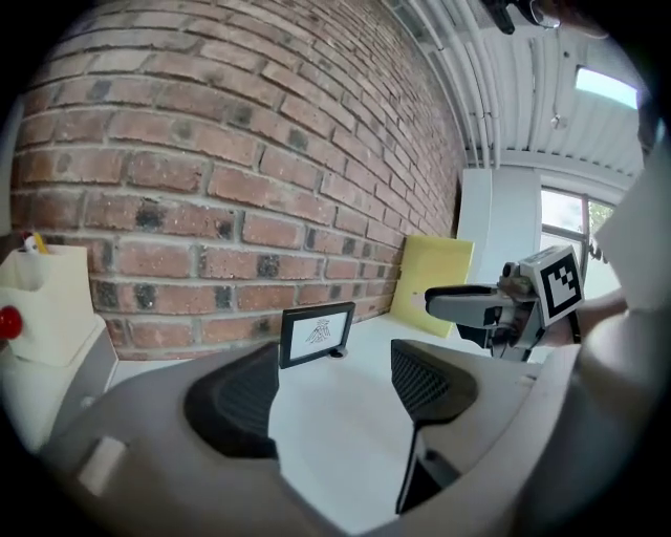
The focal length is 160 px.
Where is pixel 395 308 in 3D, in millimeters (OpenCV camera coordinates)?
(243, 165, 598)

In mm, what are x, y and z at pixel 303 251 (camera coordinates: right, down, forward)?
(-62, -33, 305)

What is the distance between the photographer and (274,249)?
26.4 centimetres

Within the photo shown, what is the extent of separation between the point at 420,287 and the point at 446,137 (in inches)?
45.89

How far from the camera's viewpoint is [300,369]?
252mm

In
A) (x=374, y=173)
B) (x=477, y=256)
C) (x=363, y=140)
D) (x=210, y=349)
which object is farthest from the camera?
(x=477, y=256)

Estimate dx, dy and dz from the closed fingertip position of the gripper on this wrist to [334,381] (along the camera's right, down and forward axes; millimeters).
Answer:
(-8, 143, 129)

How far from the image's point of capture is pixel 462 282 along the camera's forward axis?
417 millimetres

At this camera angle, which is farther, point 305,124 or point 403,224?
point 403,224

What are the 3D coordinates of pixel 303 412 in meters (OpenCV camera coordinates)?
(-0.043, 0.198, 0.169)

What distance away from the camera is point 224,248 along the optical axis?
0.211 metres

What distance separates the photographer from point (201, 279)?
196 millimetres

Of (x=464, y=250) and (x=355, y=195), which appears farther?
(x=464, y=250)

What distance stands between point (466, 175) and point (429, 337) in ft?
4.908

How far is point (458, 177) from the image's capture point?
3.935 ft

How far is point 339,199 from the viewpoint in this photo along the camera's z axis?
0.332 meters

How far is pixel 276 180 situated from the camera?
236 millimetres

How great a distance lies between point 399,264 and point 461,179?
5.517 feet

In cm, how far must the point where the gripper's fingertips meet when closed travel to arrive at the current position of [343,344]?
25.4

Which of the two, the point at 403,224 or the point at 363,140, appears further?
the point at 403,224

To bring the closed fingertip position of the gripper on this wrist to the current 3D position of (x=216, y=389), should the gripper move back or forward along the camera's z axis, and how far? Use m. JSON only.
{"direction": "back", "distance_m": 0.072}

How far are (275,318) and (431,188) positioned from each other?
2.960ft

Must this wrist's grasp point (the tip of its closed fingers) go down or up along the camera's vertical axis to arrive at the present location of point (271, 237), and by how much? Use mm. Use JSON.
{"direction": "up", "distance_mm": 105}

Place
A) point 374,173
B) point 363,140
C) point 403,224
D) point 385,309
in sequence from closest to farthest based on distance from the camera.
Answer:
point 363,140
point 374,173
point 403,224
point 385,309

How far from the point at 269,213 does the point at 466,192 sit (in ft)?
5.263

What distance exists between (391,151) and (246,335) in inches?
24.56

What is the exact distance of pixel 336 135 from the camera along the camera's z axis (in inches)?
11.15
